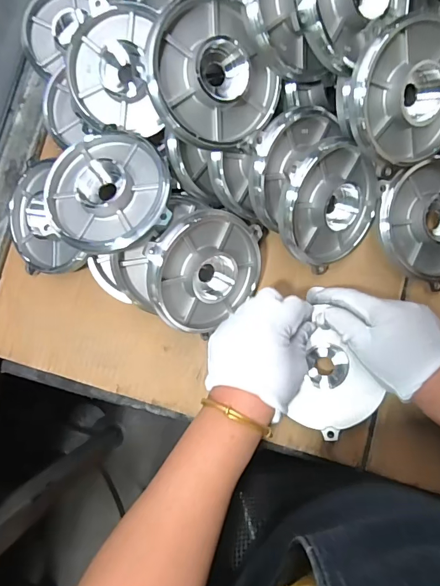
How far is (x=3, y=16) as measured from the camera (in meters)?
0.524

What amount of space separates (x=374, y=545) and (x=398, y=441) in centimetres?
21.8

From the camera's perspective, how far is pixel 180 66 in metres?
0.309

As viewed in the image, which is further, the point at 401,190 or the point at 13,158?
the point at 13,158

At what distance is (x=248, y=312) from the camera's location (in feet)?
1.143

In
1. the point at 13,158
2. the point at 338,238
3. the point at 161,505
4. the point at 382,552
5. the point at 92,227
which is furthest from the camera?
the point at 13,158

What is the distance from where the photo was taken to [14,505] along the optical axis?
2.117 feet

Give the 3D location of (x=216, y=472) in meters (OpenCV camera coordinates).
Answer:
(-0.002, 0.131, 0.298)

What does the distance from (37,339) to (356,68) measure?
38.5cm

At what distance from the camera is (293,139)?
353mm

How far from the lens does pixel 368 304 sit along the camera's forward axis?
357 mm

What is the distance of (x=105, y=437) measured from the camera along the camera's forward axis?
3.600ft

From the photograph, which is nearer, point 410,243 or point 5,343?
point 410,243

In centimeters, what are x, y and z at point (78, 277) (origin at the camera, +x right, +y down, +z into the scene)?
(-14.8, -1.6, 42.6)

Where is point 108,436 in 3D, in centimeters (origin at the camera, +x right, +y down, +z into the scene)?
(-30.2, 38.9, 110.3)

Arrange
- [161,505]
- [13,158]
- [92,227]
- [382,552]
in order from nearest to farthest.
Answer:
1. [382,552]
2. [161,505]
3. [92,227]
4. [13,158]

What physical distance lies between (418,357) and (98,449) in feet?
3.165

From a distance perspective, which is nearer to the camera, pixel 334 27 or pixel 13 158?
pixel 334 27

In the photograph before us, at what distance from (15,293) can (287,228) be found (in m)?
0.290

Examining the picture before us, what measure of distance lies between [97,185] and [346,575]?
326 millimetres

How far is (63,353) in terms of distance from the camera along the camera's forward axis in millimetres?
419

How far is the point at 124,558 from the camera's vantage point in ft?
0.885

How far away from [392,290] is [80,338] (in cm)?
31.9
